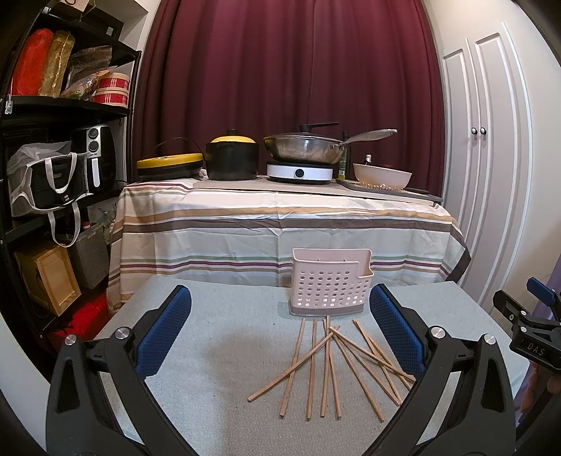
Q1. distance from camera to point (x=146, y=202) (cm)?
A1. 66.3 centimeters

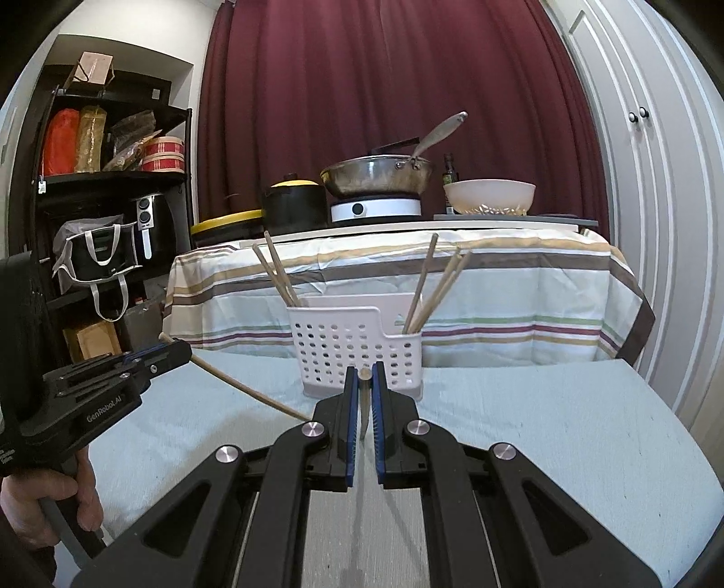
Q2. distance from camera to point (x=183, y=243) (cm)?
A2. 102.3 centimeters

